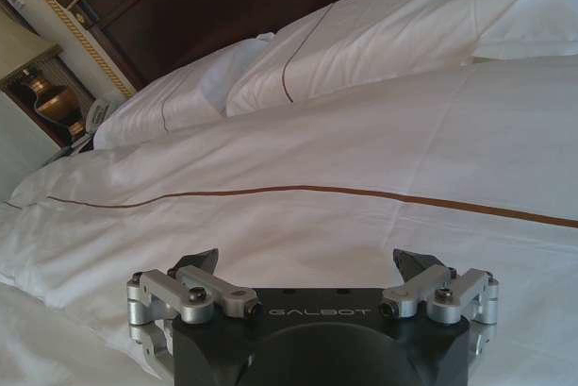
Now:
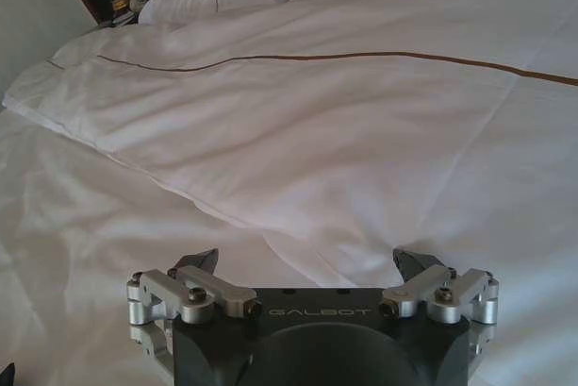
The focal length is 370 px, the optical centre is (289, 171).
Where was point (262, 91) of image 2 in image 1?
[190, 233]
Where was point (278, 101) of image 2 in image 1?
[203, 245]
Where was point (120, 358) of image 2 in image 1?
out of view
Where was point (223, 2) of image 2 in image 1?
[170, 116]
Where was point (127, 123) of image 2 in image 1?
[73, 274]
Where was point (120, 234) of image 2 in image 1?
out of view
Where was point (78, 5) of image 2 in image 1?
[38, 132]
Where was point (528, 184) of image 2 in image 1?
hidden
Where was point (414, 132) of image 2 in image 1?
[317, 277]
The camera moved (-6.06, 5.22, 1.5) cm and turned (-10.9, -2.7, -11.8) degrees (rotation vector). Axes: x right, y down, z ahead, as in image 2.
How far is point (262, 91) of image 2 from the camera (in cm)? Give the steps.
Match in image 1: (190, 233)
Lens distortion: small
Corrected for the turn = (190, 233) rotated by (10.9, 2.7, 11.8) degrees = (206, 143)
Disparity in x = 206 − 262 = -56 px
Pixels from centre = 206 − 289 = -83 px
Depth = (focal length × move right − pixels from centre × move ahead) / disparity = (370 × (-6.06) − (-83) × 1.5) / (-56) = (-2242.2 − (-124.5)) / (-56) = -2117.7 / (-56) = 37.8 cm
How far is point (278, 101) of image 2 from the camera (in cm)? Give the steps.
Match in image 1: (203, 245)
Lens distortion: small
Corrected for the turn = (203, 245) rotated by (10.9, 2.7, 11.8) degrees = (216, 157)
Disparity in x = 216 − 278 = -62 px
Pixels from centre = 216 − 289 = -73 px
Depth = (focal length × move right − pixels from centre × move ahead) / disparity = (370 × (-6.06) − (-73) × 1.5) / (-62) = (-2242.2 − (-109.5)) / (-62) = -2132.7 / (-62) = 34.4 cm
